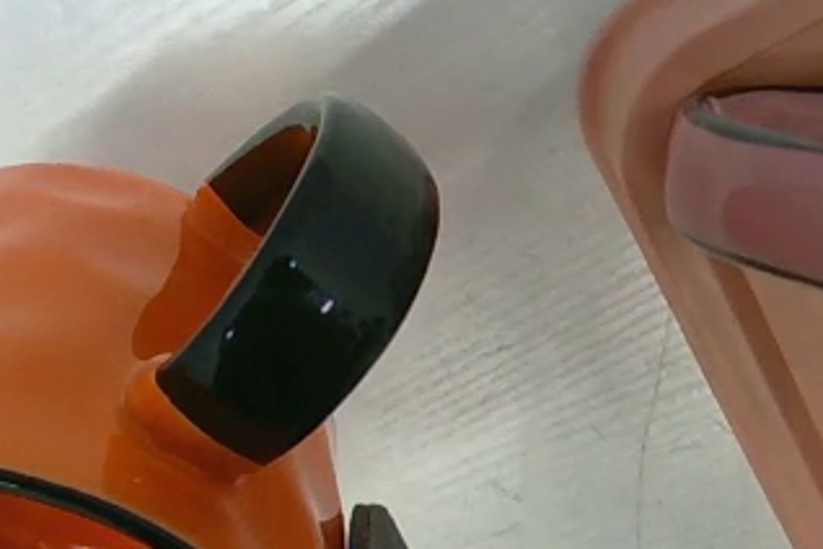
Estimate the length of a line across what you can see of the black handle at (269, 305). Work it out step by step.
Physical size ~ 3.6 cm
Endpoints: (191, 423), (388, 128)
Size in pixels = sqrt((388 - 191)**2 + (423 - 128)**2) = 355 px
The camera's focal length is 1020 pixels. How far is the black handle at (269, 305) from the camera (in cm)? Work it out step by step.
Depth = focal length * physical size / size in pixels = 1020 * 3.6 / 355 = 10.3 cm
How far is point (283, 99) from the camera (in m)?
0.204
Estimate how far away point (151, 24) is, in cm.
20.2
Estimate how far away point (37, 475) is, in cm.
8.8
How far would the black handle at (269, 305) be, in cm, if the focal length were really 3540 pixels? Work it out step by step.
Depth = focal length * physical size / size in pixels = 3540 * 3.6 / 355 = 35.9 cm
